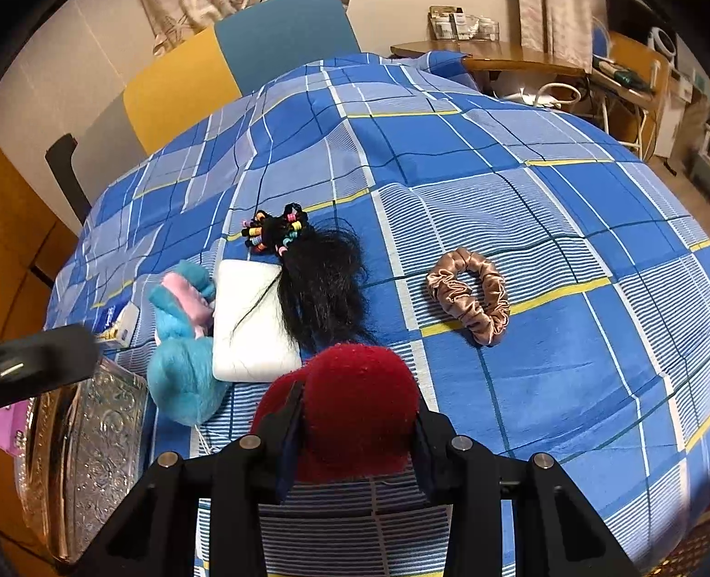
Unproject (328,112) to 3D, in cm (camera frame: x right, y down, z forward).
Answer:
(-3.8, -26.0, 35.5)

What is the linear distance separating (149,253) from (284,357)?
0.329 m

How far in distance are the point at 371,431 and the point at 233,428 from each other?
12.8 cm

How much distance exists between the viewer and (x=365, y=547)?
0.103m

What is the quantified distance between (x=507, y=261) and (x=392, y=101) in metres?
0.315

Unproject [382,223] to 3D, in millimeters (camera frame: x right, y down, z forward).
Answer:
(24, -57, 241)

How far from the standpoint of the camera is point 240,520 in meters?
0.043

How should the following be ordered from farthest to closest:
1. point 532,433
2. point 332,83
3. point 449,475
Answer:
1. point 332,83
2. point 532,433
3. point 449,475

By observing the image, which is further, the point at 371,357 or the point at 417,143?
the point at 417,143

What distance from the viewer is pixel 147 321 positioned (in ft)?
0.836

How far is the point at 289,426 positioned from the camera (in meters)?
0.082

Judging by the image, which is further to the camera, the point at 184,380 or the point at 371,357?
the point at 184,380

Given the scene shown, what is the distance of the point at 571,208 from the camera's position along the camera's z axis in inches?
7.91

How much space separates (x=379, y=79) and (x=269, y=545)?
652mm

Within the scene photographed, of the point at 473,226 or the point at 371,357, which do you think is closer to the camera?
the point at 371,357

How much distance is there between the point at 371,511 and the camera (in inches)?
4.52

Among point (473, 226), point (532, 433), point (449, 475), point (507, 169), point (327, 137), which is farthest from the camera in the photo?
point (327, 137)

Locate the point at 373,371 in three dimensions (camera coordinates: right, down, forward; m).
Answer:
(0.007, 0.029, 0.097)

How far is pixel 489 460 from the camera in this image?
6.3 centimetres

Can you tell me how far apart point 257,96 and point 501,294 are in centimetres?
71.6

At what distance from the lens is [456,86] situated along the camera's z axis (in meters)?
0.455

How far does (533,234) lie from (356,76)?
18.05 inches

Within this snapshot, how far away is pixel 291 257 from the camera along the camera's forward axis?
0.204 metres
